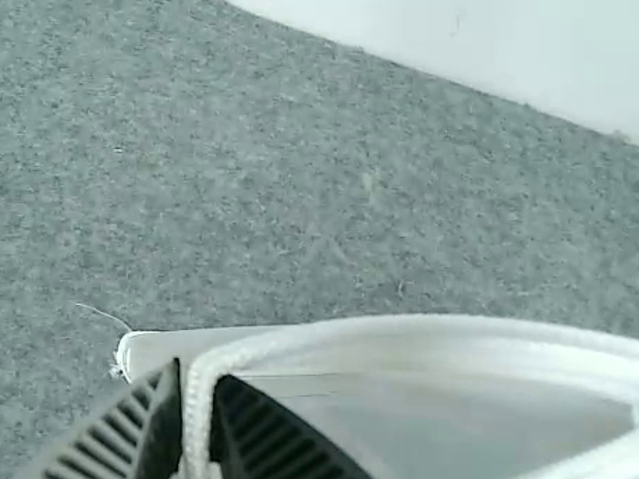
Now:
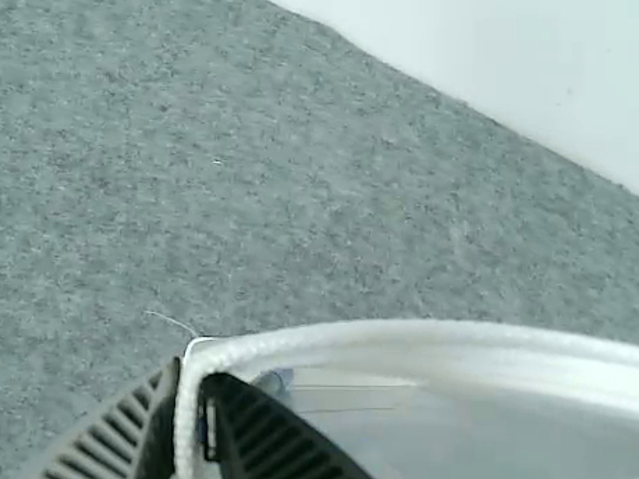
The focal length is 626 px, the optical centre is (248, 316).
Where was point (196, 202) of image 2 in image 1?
[102, 194]
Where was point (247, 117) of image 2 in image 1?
[142, 100]
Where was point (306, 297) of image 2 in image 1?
[227, 269]
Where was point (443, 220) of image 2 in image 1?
[354, 169]
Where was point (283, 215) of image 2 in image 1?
[192, 191]
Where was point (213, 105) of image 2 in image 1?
[106, 93]
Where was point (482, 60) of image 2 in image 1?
[369, 3]
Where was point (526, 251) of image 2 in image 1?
[441, 186]
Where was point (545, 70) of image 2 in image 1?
[431, 3]
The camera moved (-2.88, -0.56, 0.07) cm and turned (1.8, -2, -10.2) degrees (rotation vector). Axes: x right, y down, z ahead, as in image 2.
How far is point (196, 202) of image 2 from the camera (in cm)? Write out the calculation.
In image 1: (102, 194)
Lens distortion: small
Corrected for the turn = (102, 194) rotated by (-1.8, 2, 10.2) degrees = (147, 193)
Shift in x = 147 − 196 = -49 px
Pixels from centre = 147 − 248 = -101 px
Depth = (focal length × move right − pixels from centre × move ahead) / shift = (626 × (-2.88) − (-101) × 0.07) / (-49) = (-1802.88 − (-7.07)) / (-49) = -1795.81 / (-49) = 36.6 cm
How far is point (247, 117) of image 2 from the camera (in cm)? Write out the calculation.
In image 1: (142, 100)
Lens distortion: small
Corrected for the turn = (142, 100) rotated by (-1.8, 2, 10.2) degrees = (203, 109)
Shift in x = 203 − 247 = -44 px
Pixels from centre = 203 − 248 = -45 px
Depth = (focal length × move right − pixels from centre × move ahead) / shift = (626 × (-2.88) − (-45) × 0.07) / (-44) = (-1802.88 − (-3.15)) / (-44) = -1799.73 / (-44) = 40.9 cm
